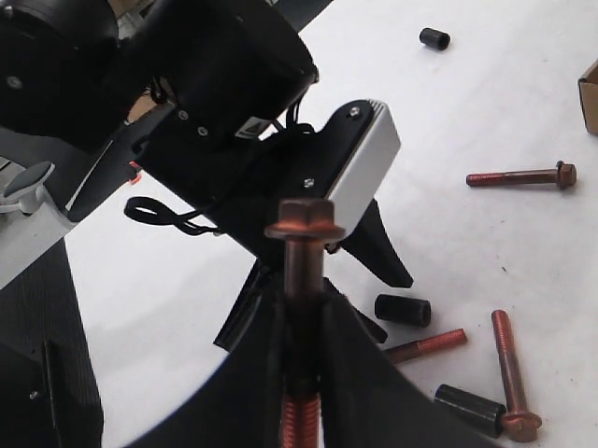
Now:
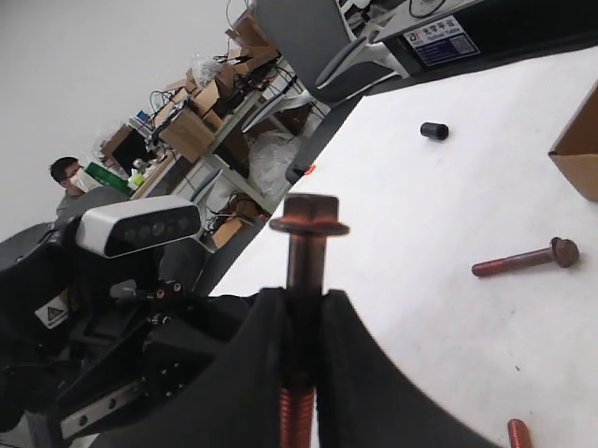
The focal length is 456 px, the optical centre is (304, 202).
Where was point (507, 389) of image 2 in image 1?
[491, 285]
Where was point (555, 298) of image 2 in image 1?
[547, 214]
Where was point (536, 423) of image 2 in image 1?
[518, 315]
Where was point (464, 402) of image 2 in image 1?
[446, 292]
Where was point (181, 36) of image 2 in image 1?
out of view
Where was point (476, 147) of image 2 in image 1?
[478, 63]
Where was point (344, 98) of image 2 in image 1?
out of view
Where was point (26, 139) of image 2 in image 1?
out of view
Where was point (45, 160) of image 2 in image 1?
out of view
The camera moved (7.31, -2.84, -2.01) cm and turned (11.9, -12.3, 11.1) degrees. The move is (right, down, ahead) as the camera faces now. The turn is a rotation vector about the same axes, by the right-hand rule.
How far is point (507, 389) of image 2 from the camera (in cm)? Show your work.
Same point in image 1: (491, 285)
Lens distortion: small
Corrected for the turn = (491, 285) rotated by (-11.9, 12.3, -11.1) degrees = (660, 349)
Disparity in x = 660 - 507 = 153 px
Pixels from centre = 660 - 304 = 356 px
Depth = (focal length * move right - pixels from centre * move ahead) / disparity = (456 * 7.31 - 356 * (-2.01)) / 153 = (3333.36 - (-715.56)) / 153 = 4048.92 / 153 = 26.5 cm
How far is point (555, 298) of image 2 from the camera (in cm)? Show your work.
Same point in image 1: (547, 214)
Lens distortion: small
Corrected for the turn = (547, 214) rotated by (-11.9, 12.3, -11.1) degrees = (705, 253)
Disparity in x = 705 - 555 = 150 px
Pixels from centre = 705 - 304 = 401 px
Depth = (focal length * move right - pixels from centre * move ahead) / disparity = (456 * 7.31 - 401 * (-2.01)) / 150 = (3333.36 - (-806.01)) / 150 = 4139.37 / 150 = 27.6 cm
